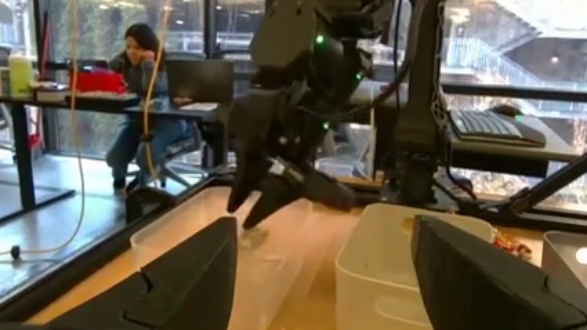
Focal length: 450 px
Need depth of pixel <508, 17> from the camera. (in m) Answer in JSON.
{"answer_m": 2.63}
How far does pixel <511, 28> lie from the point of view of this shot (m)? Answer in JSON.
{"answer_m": 2.64}
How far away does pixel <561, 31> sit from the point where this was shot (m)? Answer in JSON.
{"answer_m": 2.60}
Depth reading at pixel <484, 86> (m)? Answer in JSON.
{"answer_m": 2.73}
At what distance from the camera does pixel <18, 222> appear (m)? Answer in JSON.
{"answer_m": 2.67}
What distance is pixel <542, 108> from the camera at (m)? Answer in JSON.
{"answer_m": 2.70}
